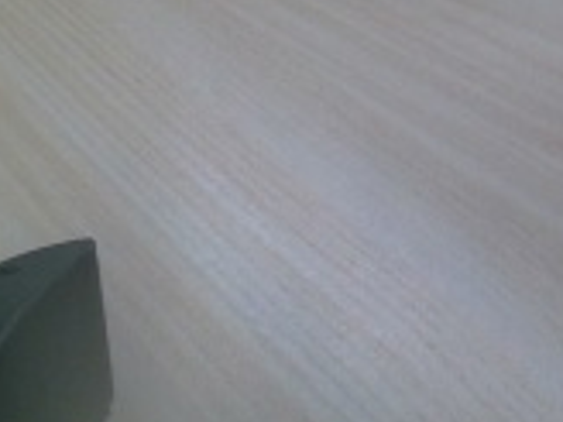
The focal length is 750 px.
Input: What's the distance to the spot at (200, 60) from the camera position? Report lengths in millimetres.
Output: 175
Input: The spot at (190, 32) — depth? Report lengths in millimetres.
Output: 182
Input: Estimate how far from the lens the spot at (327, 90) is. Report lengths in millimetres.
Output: 163
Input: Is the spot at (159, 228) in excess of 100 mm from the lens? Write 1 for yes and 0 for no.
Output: 1
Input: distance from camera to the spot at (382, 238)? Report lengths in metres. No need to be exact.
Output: 0.14
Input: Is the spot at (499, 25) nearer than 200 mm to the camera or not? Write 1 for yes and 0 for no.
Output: 1
